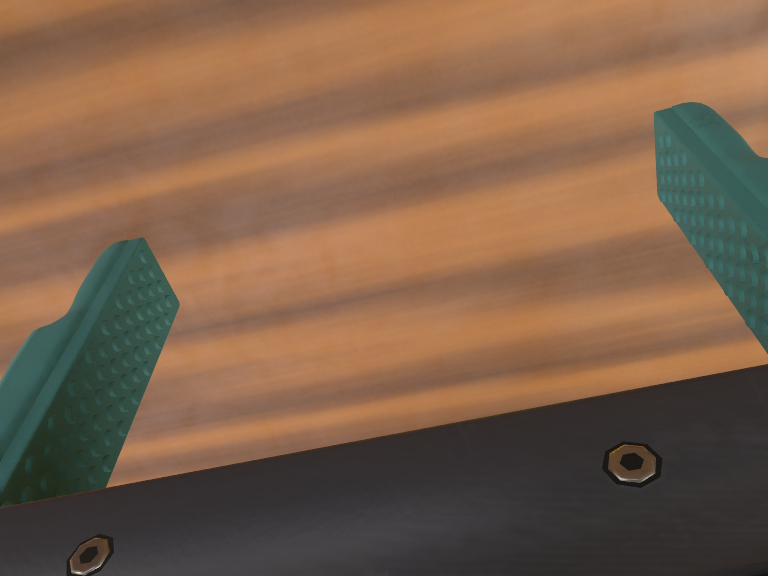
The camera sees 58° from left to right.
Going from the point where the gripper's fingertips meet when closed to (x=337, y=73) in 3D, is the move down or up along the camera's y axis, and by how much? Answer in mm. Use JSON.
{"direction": "up", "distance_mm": 84}

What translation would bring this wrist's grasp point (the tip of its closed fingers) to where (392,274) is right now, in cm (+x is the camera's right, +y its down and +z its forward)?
(0.2, 0.8, 23.6)

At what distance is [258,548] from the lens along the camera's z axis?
0.200 ft

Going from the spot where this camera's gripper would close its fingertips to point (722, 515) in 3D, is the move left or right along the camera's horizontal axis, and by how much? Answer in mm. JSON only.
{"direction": "right", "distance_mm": 23}

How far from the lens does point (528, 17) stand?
30.8 centimetres

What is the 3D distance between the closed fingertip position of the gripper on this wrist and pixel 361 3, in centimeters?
18.8

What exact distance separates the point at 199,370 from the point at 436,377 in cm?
14.8

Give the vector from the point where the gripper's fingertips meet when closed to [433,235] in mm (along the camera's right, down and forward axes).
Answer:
(24, -13, 221)

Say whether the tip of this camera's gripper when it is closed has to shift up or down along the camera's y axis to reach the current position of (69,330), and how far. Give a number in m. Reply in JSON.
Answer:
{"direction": "down", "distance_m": 0.024}

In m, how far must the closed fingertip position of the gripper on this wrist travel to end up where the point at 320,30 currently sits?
0.191

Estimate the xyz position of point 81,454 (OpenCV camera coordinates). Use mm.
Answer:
(-51, 28, 115)

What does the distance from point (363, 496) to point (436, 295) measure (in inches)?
13.19

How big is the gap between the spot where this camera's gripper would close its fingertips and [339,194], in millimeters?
211

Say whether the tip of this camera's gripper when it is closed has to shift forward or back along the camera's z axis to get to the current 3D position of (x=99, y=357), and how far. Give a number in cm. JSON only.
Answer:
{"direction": "back", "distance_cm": 2.4}

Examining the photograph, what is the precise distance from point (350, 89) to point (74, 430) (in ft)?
0.802

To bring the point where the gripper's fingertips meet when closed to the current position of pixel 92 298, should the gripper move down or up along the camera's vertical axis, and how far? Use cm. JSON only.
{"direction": "down", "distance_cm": 1.8}

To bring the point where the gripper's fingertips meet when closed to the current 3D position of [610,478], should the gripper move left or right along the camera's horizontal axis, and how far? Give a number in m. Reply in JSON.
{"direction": "right", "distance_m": 0.016}

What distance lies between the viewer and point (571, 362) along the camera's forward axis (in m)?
0.425

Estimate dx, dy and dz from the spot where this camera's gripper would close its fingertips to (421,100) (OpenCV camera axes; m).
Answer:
(0.015, -0.074, 0.178)

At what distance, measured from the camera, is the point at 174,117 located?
33.5cm
